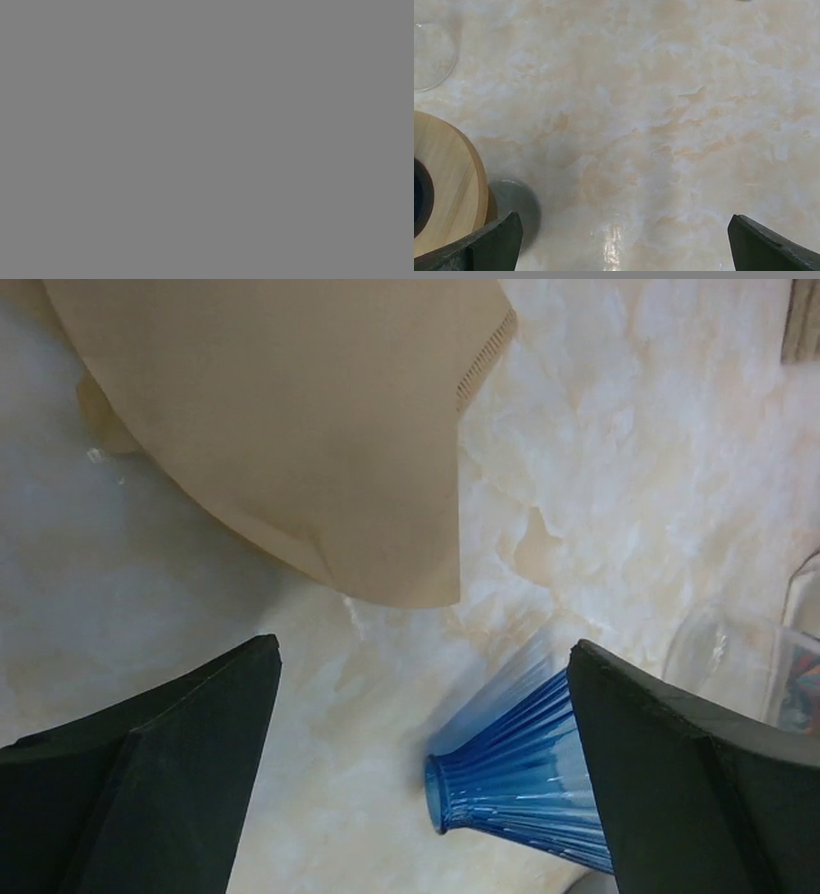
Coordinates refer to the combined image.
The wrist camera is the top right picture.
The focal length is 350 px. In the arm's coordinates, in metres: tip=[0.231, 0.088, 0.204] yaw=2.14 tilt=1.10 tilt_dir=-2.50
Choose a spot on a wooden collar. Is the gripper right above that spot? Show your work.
Wooden collar: pixel (441, 172)
Going straight down, the gripper lands at: (655, 240)
Offset right in the picture ≈ -0.124 m
Offset up in the picture ≈ 0.036 m
Picture right, in the arm's axes = (cos(yaw), sin(yaw)) = (cos(2.14), sin(2.14)) = (-0.539, 0.842)
Picture up, in the arm's axes = (-sin(yaw), cos(yaw)) = (-0.842, -0.539)
Move = offset right × picture right + offset up × picture up = -0.124 × (-0.539, 0.842) + 0.036 × (-0.842, -0.539) = (0.037, -0.124) m
New position = tip + move = (0.231, 0.088) + (0.037, -0.124) = (0.268, -0.036) m
Distance to move = √(0.037² + (-0.124)²) = 0.129 m
Lined up (within 0.02 m)? 0.129 ≥ 0.02, so no
